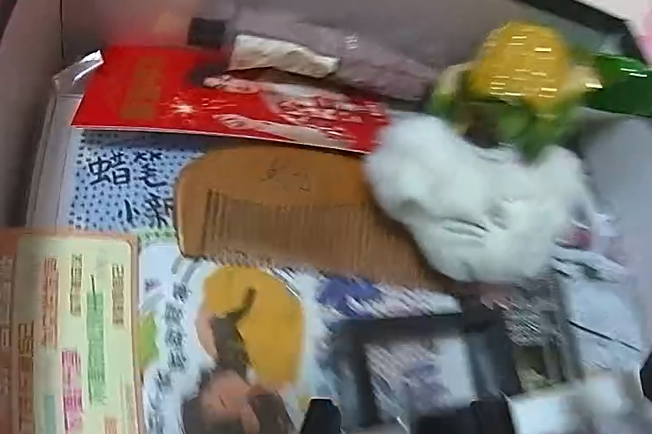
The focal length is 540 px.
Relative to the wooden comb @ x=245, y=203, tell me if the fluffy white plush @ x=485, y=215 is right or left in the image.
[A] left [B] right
B
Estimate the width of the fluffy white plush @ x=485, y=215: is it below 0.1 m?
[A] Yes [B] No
A
